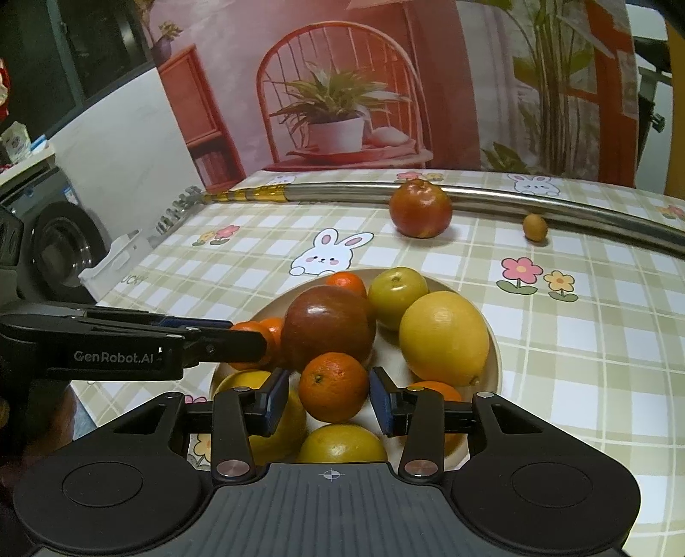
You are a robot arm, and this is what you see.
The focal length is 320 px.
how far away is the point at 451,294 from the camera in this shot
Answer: 18.5 cm
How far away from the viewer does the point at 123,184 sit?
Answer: 120.3 cm
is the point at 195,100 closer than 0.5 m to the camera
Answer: no
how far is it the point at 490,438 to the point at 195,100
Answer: 99.2 cm
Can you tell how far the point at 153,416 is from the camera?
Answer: 7.6 cm
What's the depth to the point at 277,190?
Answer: 49.4 cm
